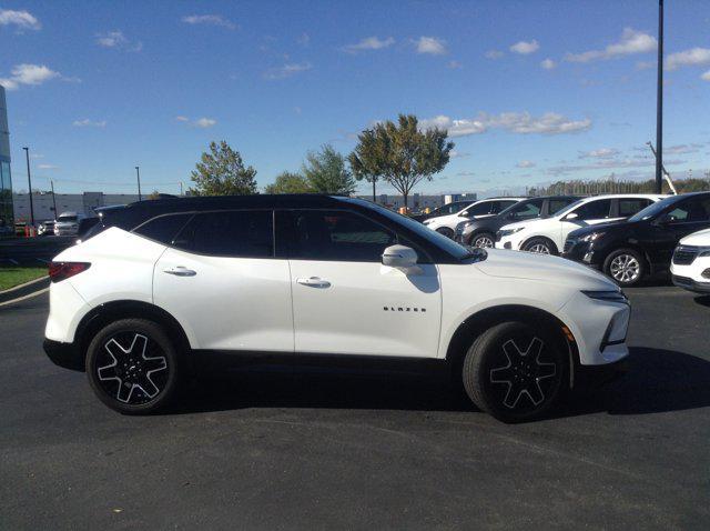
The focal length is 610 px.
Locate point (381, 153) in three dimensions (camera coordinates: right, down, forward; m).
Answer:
(1.57, -6.71, 36.84)

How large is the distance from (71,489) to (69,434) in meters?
0.95

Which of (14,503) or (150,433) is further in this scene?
(150,433)

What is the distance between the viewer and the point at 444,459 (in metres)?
3.93

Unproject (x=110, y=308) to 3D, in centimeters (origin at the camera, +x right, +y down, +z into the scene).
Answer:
(-187, 33, 468)

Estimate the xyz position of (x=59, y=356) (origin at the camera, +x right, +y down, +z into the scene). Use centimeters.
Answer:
(-233, 71, 482)

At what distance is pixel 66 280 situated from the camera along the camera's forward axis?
4770 millimetres

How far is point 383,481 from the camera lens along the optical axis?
3.62 metres

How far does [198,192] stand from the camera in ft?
146

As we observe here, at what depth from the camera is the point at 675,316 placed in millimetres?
8344

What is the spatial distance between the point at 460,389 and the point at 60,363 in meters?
3.15

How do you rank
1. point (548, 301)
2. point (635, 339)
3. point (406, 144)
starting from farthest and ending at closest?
point (406, 144) → point (635, 339) → point (548, 301)

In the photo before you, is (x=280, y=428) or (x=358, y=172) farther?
(x=358, y=172)

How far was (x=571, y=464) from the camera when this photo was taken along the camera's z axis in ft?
12.5

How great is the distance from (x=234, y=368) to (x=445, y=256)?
5.91 feet

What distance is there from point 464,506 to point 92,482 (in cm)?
221

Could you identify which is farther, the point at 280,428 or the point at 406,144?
the point at 406,144

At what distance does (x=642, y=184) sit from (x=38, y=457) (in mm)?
35953

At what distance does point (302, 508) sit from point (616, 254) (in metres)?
9.35

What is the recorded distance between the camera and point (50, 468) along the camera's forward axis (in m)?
3.91

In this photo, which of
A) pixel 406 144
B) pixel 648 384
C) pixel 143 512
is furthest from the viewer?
pixel 406 144

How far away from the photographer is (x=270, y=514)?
3.26 meters

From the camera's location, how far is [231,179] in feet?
147
